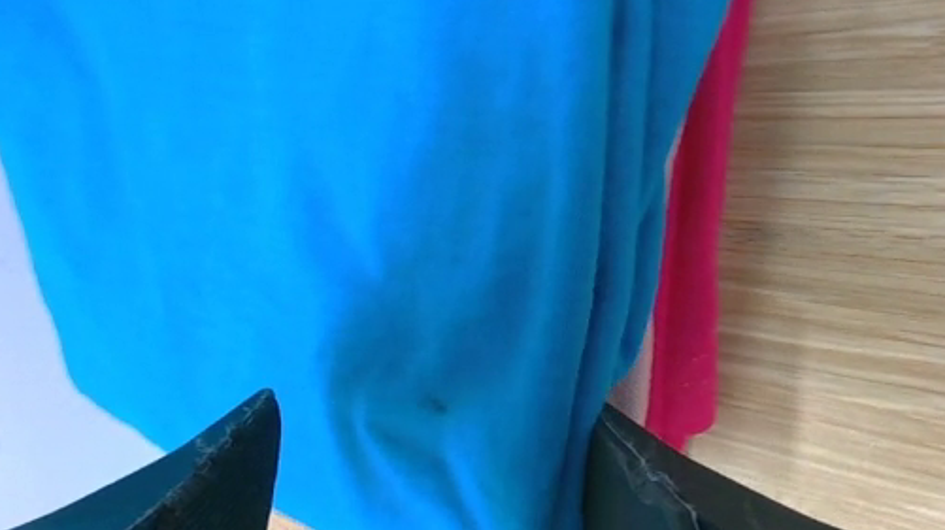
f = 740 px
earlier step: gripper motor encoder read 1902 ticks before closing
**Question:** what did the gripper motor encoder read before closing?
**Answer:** 1902 ticks

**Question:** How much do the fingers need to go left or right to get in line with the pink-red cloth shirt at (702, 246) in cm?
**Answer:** Around 6.0 centimetres right.

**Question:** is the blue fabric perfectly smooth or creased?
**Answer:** creased, with some folds

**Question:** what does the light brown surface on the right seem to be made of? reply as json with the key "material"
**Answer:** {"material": "wood"}

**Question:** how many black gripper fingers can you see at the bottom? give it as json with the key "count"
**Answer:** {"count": 2}

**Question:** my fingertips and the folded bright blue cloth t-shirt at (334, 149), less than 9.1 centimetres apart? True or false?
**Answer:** True

